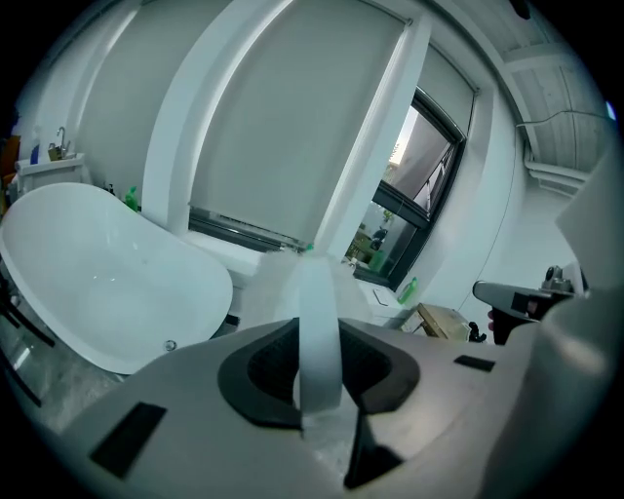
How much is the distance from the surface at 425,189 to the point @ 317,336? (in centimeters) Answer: 149.9
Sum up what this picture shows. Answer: A fisheye view over a gripper shows a bright room with a white freestanding bathtub, tall windows with pale blinds mostly drawn, and a few green bottles near the windows.
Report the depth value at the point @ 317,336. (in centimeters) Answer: 8.4
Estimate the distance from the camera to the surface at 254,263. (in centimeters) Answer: 78.3
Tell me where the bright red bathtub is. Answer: The bathtub is white rather than red, and it is on the left side of the picture.
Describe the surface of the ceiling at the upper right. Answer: The ceiling is pale, with lines running across it like planks or panels.
